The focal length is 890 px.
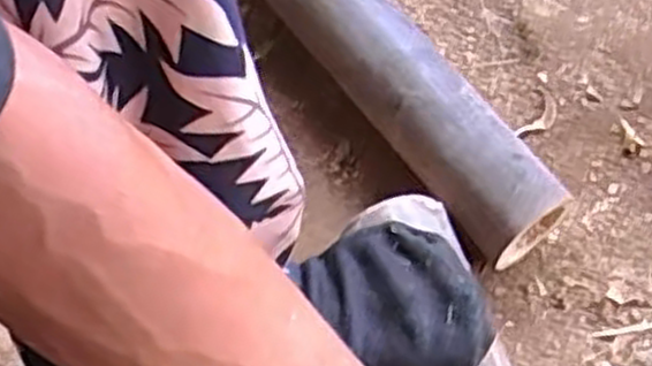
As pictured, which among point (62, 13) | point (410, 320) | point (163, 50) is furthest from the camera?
point (410, 320)

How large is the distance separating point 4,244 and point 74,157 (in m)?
0.03

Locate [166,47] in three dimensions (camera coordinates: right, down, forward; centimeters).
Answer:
(-5.9, -5.1, 34.5)

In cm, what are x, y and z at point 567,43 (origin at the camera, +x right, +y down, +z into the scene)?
(16.8, -9.7, 60.3)

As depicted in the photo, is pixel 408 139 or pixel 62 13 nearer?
pixel 62 13

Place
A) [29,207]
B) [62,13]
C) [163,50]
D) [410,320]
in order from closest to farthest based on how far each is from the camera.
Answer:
1. [29,207]
2. [62,13]
3. [163,50]
4. [410,320]

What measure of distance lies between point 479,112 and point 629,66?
0.14 m

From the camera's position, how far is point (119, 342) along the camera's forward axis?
0.973 ft

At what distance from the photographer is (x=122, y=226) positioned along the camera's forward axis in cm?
28.1

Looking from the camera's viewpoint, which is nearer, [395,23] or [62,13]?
[62,13]

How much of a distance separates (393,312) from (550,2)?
28.9 cm

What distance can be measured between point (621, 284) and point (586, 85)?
142 mm

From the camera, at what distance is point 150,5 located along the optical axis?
33.5 cm

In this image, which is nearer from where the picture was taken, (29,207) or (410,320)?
(29,207)

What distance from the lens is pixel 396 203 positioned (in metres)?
0.51

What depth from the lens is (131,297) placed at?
29.0 cm

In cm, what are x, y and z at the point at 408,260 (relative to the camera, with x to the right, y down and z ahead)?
(4.3, 4.0, 46.3)

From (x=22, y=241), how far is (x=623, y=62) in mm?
447

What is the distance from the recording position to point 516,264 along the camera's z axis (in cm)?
55.9

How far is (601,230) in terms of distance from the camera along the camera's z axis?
565 millimetres

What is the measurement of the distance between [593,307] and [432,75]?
17.6 centimetres

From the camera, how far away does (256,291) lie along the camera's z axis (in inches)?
12.26

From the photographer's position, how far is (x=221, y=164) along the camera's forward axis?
37.0 cm
